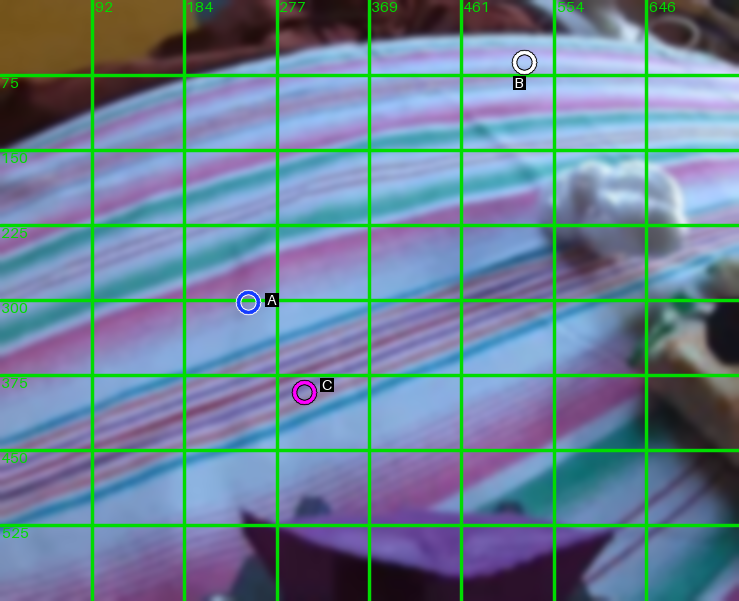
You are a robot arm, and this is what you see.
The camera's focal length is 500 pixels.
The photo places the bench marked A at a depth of 17.5 centimetres.
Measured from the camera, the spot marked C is 14.9 centimetres away.
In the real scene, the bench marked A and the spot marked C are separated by 4.4 centimetres, point to point.
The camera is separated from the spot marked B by 35.6 centimetres.
